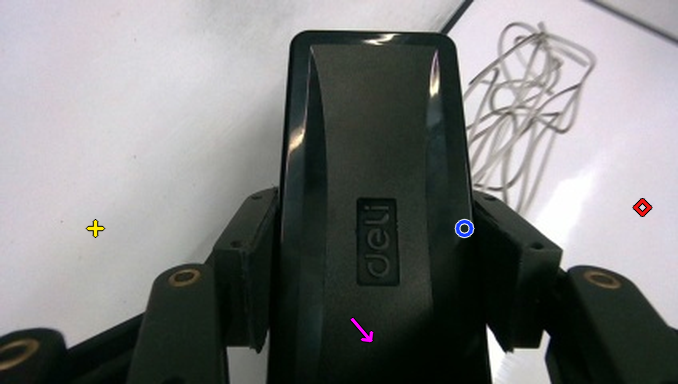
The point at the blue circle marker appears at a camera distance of 8 cm.
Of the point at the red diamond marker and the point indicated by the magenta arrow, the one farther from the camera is the point at the red diamond marker.
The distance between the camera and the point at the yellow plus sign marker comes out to 13 cm.
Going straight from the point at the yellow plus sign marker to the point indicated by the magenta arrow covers 12 cm.
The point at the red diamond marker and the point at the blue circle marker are 11 cm apart.
